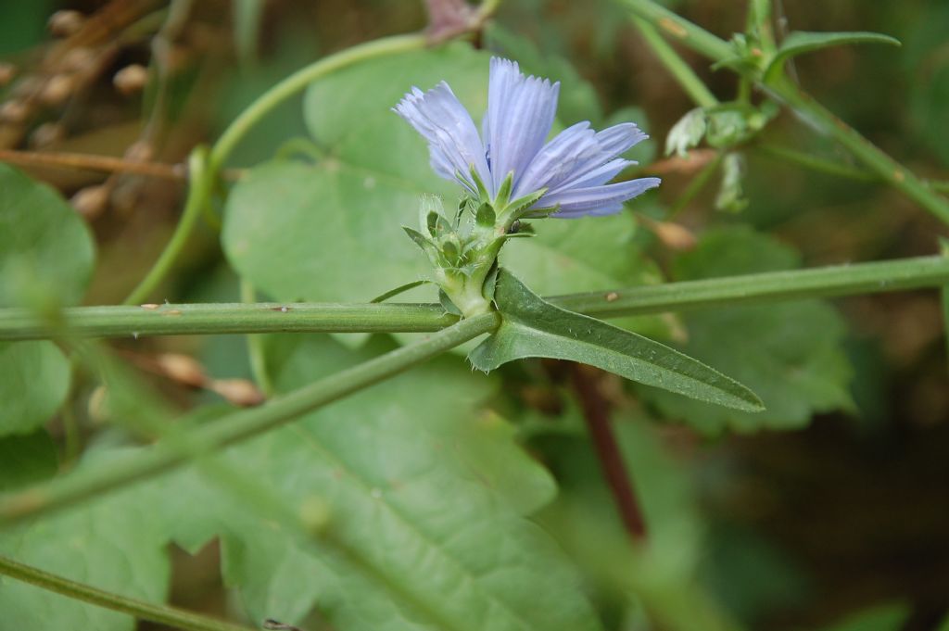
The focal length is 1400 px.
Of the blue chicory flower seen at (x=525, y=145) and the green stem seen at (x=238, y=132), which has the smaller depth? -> The blue chicory flower is nearer the lens.
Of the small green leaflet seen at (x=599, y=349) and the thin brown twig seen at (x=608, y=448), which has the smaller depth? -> The small green leaflet is nearer the lens.
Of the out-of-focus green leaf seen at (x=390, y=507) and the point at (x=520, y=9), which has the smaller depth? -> The out-of-focus green leaf seen at (x=390, y=507) is nearer the lens.
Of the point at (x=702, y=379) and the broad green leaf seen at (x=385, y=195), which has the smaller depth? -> The point at (x=702, y=379) is nearer the lens.
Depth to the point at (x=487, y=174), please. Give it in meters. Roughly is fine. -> About 0.16 m.
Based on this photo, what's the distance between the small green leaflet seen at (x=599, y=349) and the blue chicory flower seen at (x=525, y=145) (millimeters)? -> It comes to 25 mm.
